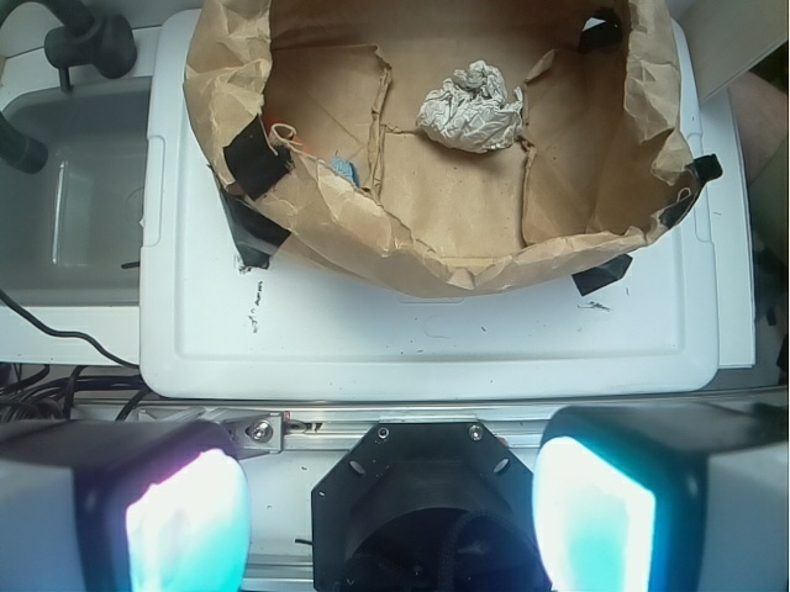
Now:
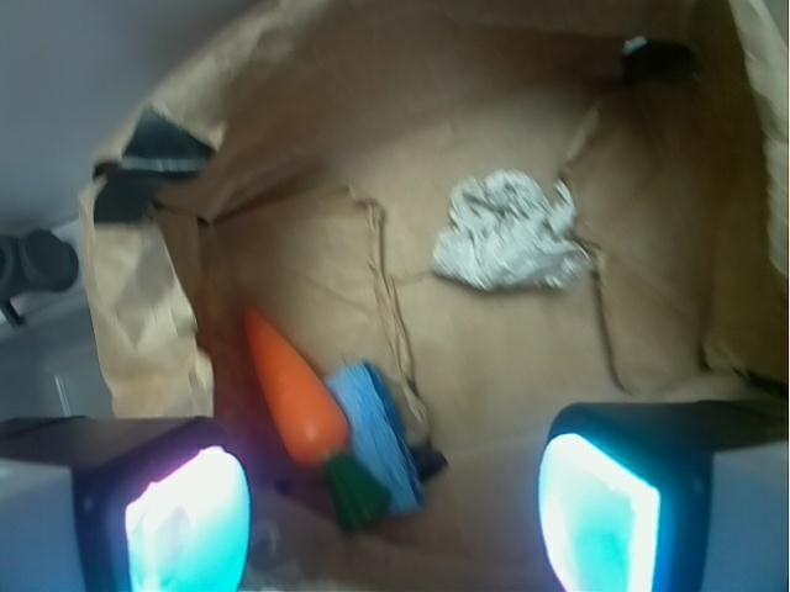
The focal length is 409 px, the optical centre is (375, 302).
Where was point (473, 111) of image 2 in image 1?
[474, 36]
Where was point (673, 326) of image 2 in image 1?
[569, 214]
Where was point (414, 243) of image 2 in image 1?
[407, 108]
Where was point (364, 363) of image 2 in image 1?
[349, 163]
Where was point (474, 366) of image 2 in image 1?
[424, 205]
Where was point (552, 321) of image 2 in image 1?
[488, 189]
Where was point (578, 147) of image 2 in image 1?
[536, 73]
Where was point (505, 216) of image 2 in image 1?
[476, 96]
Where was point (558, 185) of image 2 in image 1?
[516, 90]
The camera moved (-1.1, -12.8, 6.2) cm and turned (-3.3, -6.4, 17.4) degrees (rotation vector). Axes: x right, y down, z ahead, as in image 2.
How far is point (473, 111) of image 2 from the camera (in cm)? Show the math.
Match in image 1: (474, 36)
Lens distortion: too large to triangulate
Estimated depth ≈ 20.4 cm
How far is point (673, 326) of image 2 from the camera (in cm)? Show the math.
Match in image 1: (569, 214)
Lens distortion: too large to triangulate
Estimated depth ≈ 19.3 cm
